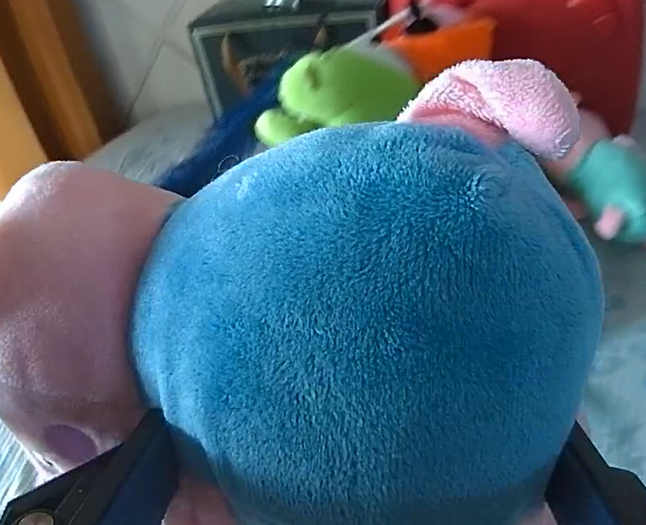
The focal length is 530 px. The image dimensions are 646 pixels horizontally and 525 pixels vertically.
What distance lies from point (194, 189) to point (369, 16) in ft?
0.970

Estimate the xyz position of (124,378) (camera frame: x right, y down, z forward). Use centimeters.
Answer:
(-4.5, 2.6, 11.2)

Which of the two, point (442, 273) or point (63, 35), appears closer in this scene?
point (442, 273)

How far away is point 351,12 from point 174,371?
0.589 m

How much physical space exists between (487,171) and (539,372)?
3.4 cm

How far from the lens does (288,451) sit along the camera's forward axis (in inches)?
3.24

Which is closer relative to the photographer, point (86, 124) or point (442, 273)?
point (442, 273)

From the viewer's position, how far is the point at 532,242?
3.09 inches

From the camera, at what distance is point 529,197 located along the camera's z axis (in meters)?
0.082

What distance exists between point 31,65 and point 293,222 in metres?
0.936

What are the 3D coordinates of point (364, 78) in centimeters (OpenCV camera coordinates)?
(3.2, -14.6, 40.2)

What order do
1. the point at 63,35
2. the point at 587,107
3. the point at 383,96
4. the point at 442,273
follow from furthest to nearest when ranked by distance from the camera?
the point at 63,35, the point at 587,107, the point at 383,96, the point at 442,273

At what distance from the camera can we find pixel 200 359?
92 mm

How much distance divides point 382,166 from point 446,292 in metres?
0.023

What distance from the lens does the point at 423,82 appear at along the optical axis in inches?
17.47

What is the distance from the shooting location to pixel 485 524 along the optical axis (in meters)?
0.081

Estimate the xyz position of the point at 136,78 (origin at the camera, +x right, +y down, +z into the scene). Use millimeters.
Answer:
(-346, -337, 884)

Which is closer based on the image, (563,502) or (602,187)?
(563,502)

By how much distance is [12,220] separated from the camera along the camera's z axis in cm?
11.5

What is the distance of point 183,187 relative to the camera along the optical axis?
0.501 metres

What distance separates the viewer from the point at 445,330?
0.076 m

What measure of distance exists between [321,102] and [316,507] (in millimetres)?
361

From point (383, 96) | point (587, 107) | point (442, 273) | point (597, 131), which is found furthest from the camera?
point (587, 107)
